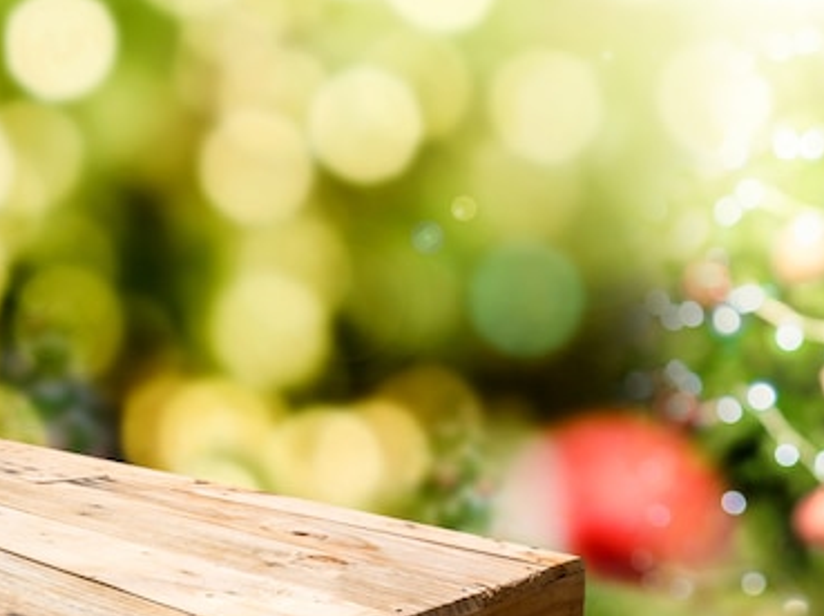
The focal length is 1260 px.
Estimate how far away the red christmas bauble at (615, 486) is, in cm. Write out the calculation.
Opposite edges: (499, 495), (723, 495)
Actual size ≈ 37.9 cm
Size in the image = 723 - 499 = 224 px
Depth = focal length × actual size / size in the image = 1260 × 37.9 / 224 = 213.2 cm
